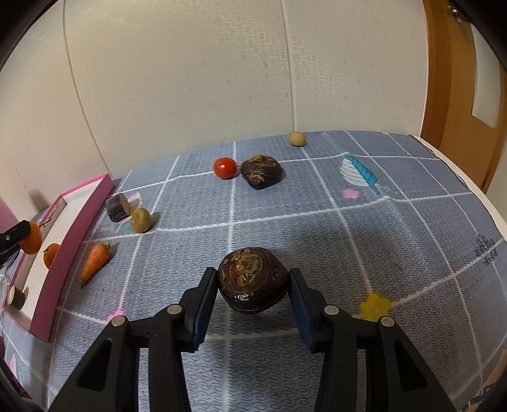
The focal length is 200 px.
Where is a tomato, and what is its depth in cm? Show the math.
Location: (224, 166)
Opposite edges: (225, 157), (225, 179)
Span in pixels = 179 - 157 = 22 px
True span ≈ 2.7 cm
Distance = focal length × true span / span in pixels = 200 × 2.7 / 22 = 24.5 cm
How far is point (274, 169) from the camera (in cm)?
20.9
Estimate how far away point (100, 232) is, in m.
0.206
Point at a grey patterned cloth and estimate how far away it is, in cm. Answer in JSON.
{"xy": [411, 236], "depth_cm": 14.0}
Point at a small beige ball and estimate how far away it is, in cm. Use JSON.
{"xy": [296, 138], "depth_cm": 27.0}
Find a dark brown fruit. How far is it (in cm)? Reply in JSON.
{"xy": [252, 278], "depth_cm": 10.4}
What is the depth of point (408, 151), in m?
0.253
